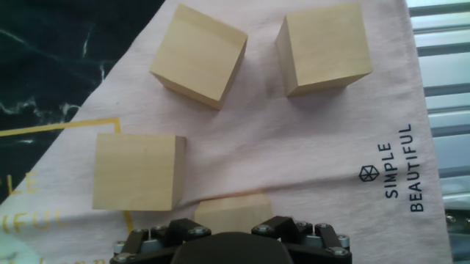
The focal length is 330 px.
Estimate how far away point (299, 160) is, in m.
0.314
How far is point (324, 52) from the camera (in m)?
0.264
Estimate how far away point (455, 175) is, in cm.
32.1
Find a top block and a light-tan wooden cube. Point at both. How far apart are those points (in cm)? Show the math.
Top block: at (324, 54), depth ~ 26.4 cm
Light-tan wooden cube: at (228, 215), depth ~ 25.7 cm
Gap across the image ~ 14.7 cm
Depth gap = 26.4 - 25.7 = 0.7 cm
Distance = sqrt(gap across the image**2 + depth gap**2) = sqrt(14.7**2 + 0.7**2) = 14.7 cm
